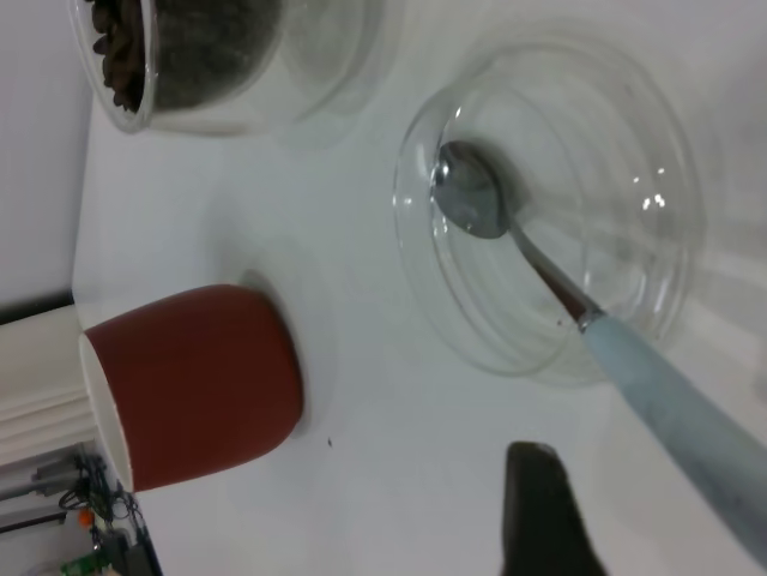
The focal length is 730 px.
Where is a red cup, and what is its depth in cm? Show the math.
Location: (193, 375)
Opposite edges: (167, 297), (222, 469)
Apparent size = √((222 − 167)² + (469 − 297)²) = 181 px
Real size ≈ 8.7 cm
Distance from the camera = focal length × real size ÷ apparent size = 730 × 8.7 ÷ 181 = 35.1 cm
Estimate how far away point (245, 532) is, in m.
0.526
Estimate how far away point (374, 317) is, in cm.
28.0
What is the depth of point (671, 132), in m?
0.151
